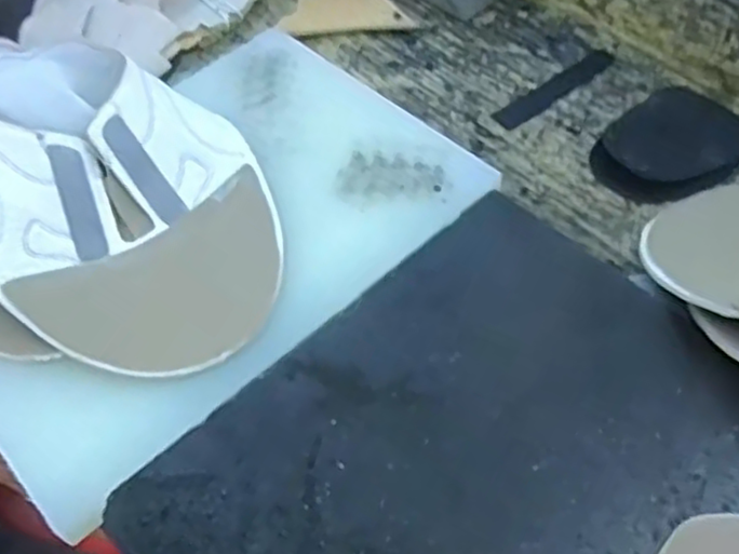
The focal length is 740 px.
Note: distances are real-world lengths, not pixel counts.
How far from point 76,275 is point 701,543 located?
389 mm

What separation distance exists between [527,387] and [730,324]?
113mm

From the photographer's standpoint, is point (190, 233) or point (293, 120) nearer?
point (190, 233)

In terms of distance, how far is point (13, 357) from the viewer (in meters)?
0.45

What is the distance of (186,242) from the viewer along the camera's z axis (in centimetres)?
49.0

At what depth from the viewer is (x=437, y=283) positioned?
451 mm

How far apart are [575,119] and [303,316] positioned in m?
0.28

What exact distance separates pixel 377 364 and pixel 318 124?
219 mm

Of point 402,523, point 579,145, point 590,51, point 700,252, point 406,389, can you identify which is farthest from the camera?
point 590,51

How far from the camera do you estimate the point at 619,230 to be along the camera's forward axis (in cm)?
50.2

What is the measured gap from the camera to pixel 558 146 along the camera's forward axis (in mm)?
557

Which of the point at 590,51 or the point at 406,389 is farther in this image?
the point at 590,51

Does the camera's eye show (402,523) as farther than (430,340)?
No

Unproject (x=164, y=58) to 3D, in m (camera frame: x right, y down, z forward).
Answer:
(-0.176, -0.188, 0.645)

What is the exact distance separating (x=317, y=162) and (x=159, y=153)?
0.11 meters

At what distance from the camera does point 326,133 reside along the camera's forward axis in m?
0.55

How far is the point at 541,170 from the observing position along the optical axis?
0.54 meters

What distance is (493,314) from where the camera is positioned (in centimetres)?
43.3

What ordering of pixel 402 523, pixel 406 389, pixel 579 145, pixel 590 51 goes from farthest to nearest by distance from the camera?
pixel 590 51, pixel 579 145, pixel 406 389, pixel 402 523

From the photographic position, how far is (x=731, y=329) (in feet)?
1.28

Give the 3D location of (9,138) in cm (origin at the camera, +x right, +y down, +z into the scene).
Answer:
(-22.7, -8.7, 47.4)

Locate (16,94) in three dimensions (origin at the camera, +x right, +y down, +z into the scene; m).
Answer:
(-0.223, -0.116, 0.476)

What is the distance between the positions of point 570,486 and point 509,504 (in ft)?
0.11
